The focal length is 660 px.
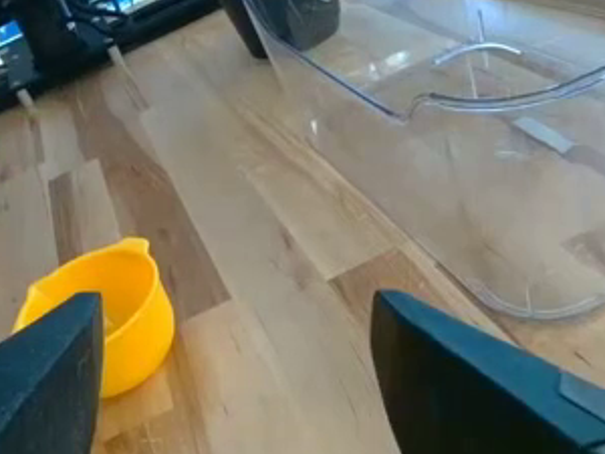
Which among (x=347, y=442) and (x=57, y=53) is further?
(x=57, y=53)

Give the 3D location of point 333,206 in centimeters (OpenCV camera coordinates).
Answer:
(1.5, -1.1, 37.0)

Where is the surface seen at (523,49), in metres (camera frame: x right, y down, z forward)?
(0.139, -0.115, 0.449)

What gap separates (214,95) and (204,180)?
0.422 feet

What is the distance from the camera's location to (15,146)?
0.58 m

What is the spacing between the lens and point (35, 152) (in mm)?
551

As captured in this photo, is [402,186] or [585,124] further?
[402,186]

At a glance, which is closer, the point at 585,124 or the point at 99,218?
the point at 585,124

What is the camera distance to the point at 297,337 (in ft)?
0.98

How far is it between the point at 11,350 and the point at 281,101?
42.8 cm

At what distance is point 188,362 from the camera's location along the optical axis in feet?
0.99

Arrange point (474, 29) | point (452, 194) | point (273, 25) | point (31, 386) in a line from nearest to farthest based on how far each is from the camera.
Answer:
1. point (31, 386)
2. point (452, 194)
3. point (273, 25)
4. point (474, 29)

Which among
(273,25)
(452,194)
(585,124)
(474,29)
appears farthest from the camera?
(474,29)

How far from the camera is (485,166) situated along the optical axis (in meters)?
0.25

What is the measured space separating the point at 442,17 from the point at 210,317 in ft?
1.06

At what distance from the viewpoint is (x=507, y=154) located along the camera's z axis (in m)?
0.25

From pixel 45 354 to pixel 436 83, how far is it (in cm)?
40.3

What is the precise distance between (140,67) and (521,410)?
24.57 inches

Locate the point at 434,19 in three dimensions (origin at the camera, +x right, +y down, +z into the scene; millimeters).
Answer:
(99, -161, 527)

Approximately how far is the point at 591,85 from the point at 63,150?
1.440 ft

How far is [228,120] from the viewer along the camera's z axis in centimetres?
49.1

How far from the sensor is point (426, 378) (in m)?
0.09

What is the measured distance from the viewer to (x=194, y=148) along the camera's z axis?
0.47 m
